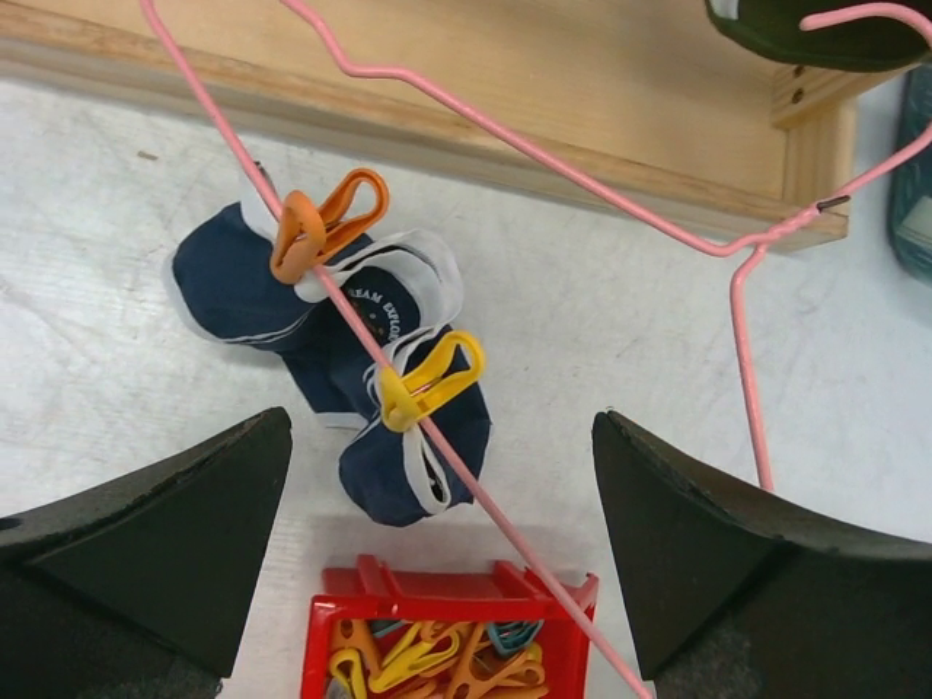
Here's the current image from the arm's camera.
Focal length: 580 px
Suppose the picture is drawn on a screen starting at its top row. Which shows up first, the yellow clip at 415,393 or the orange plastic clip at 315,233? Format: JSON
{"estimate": "the orange plastic clip"}
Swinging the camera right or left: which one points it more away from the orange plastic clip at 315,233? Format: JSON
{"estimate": "right"}
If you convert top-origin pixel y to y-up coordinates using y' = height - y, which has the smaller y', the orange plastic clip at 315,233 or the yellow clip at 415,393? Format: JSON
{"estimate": "the yellow clip"}
